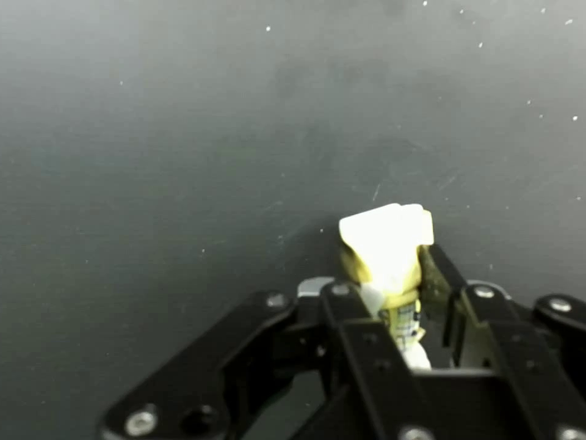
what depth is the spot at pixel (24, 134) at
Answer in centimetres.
Roughly 19.6 centimetres from the viewpoint.

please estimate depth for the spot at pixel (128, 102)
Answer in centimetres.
Estimated at 19.4 centimetres.

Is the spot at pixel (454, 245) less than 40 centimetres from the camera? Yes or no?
yes

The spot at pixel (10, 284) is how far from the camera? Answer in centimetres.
Looks like 20.8 centimetres.

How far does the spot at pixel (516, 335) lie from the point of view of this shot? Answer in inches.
Somewhere near 3.9 inches.

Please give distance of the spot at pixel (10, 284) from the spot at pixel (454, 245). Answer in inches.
Looks like 8.0 inches.

